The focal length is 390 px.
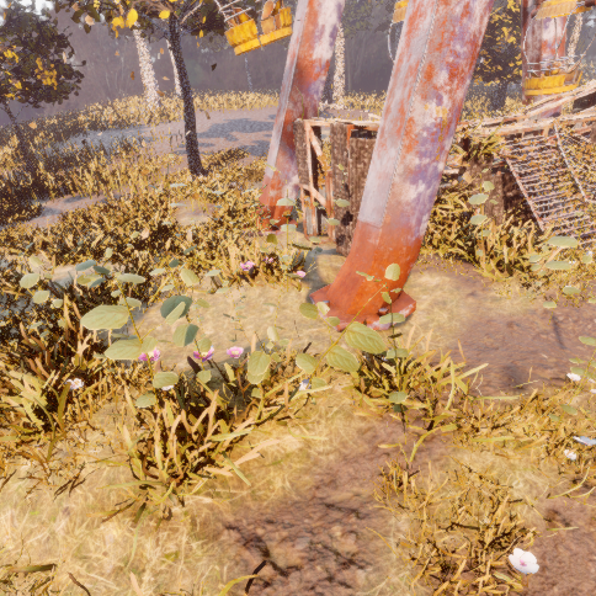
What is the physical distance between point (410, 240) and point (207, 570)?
7547 mm

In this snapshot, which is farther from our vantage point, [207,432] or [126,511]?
[207,432]

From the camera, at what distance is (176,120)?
43.8 meters

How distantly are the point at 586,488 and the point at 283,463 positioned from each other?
13.7 ft

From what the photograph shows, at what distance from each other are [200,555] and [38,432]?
3.20m

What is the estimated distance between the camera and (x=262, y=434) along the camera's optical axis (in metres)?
6.38

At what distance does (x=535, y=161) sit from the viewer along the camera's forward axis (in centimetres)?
1232

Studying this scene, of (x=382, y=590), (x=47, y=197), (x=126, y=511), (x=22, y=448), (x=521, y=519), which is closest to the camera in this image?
(x=382, y=590)

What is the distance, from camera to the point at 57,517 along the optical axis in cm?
511

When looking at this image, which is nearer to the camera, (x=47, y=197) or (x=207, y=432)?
(x=207, y=432)

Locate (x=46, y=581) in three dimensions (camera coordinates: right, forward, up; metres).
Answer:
(-3.06, 4.50, -3.46)

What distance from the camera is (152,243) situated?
48.4 feet

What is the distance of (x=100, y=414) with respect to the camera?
20.7 ft

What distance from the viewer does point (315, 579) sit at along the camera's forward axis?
409 cm

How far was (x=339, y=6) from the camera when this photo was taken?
14236 mm

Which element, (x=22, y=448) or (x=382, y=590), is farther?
(x=22, y=448)

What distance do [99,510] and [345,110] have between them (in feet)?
155

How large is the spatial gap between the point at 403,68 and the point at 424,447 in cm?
775

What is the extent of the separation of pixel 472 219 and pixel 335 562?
857cm

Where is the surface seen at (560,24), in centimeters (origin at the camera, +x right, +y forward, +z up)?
(1087, 1735, 1120)

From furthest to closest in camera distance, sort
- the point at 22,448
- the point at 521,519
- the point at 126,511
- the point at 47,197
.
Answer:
1. the point at 47,197
2. the point at 22,448
3. the point at 126,511
4. the point at 521,519

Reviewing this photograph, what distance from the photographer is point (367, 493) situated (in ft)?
17.7

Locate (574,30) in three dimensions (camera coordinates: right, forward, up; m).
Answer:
(25.41, 38.51, 24.33)
